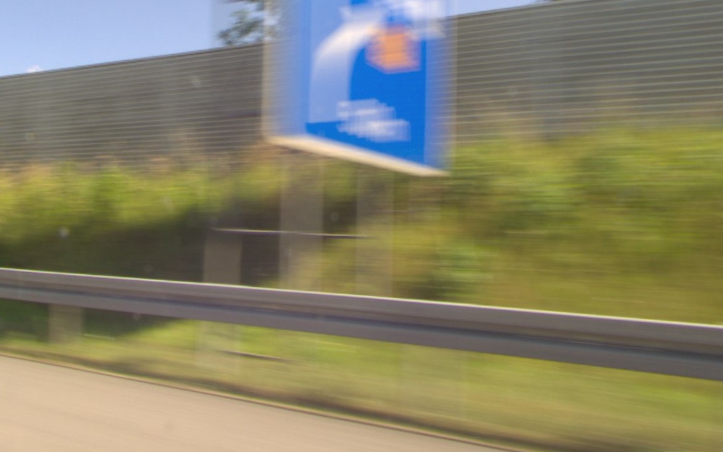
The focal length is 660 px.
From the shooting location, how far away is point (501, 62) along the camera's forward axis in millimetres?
11793

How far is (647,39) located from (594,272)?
464cm

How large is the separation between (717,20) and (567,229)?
455cm

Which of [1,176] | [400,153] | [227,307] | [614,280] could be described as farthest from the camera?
[1,176]

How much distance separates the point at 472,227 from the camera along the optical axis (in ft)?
32.5

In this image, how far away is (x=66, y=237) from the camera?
39.0 feet

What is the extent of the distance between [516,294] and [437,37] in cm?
435

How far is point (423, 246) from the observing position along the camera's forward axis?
945 centimetres

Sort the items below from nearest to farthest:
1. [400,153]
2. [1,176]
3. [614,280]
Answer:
[614,280] → [400,153] → [1,176]

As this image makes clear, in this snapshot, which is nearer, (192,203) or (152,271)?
(152,271)

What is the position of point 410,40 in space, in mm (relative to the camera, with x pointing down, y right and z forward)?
(-2519, 672, 9331)

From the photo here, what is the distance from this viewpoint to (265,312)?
5257mm

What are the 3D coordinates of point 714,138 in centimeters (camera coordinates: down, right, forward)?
(-114, 458, 937)

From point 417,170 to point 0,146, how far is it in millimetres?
12598

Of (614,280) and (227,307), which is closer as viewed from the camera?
(227,307)

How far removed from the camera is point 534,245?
9.01m

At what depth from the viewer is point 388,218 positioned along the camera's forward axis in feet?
34.5

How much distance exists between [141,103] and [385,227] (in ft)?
24.8

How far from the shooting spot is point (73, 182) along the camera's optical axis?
1306cm

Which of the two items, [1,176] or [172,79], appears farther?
[1,176]

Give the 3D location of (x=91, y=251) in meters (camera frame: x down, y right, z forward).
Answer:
(0.45, -4.90, 11.45)

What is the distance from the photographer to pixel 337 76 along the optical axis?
23.8 feet

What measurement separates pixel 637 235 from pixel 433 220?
2.72 m
